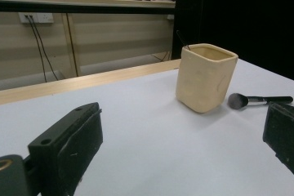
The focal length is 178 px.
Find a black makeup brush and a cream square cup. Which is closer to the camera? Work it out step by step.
Black makeup brush: pixel (256, 100), depth ≈ 37.3 cm
Cream square cup: pixel (205, 75), depth ≈ 29.0 cm
Depths: 29.0 < 37.3
Closer: cream square cup
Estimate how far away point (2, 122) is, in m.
0.265
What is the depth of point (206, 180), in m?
0.221
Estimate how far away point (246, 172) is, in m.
0.237
